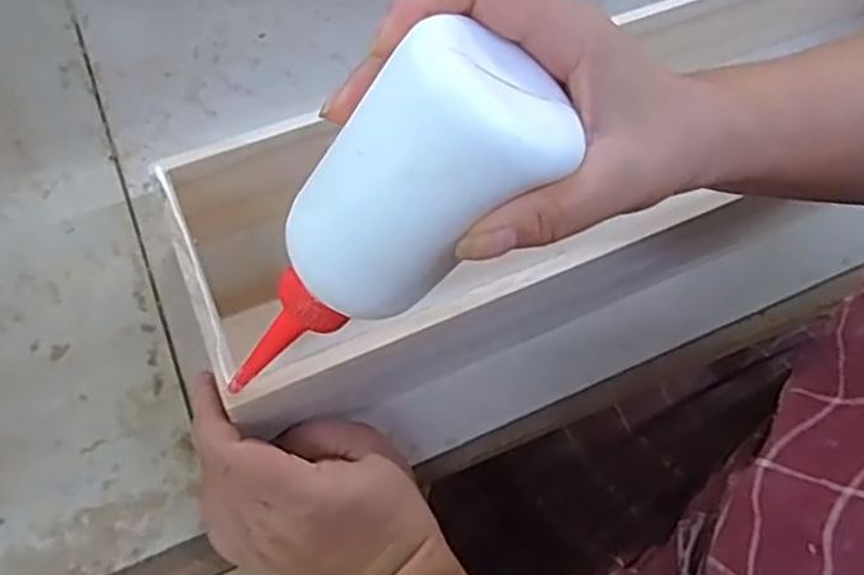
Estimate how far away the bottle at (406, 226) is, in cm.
24.4
